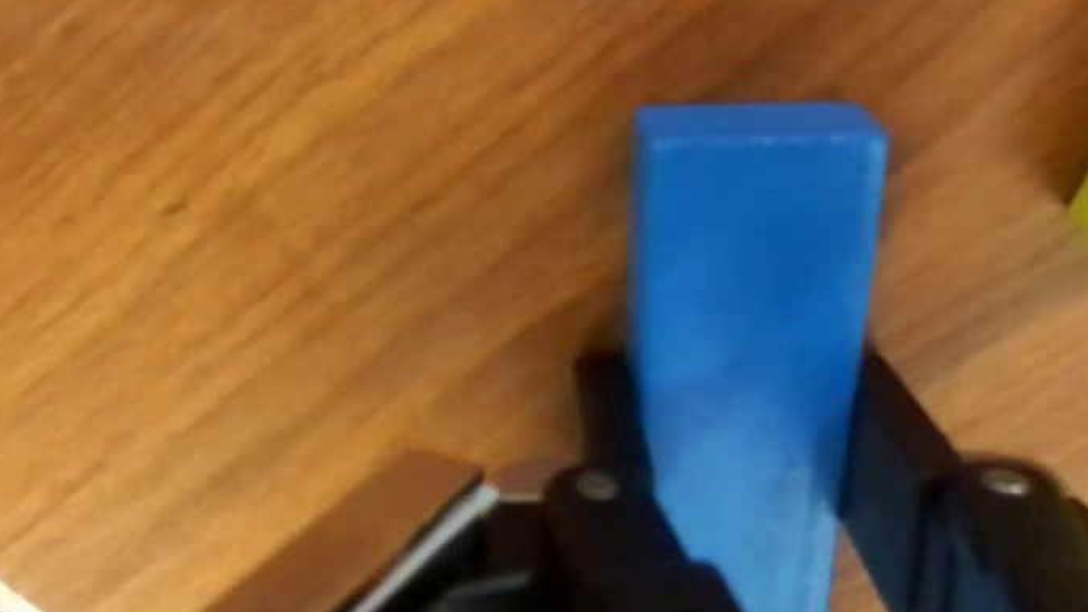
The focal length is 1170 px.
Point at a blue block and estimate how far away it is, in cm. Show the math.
Pixel: (754, 255)
Edge pixels: (635, 387), (856, 398)
Size in the image = √((856 − 635)² + (398 − 387)²) = 221 px
Actual size ≈ 3.0 cm
Distance = focal length × actual size ÷ size in the image = 1170 × 3.0 ÷ 221 = 15.9 cm
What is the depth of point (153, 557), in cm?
19.4
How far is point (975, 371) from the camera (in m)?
0.179
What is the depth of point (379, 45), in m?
0.157
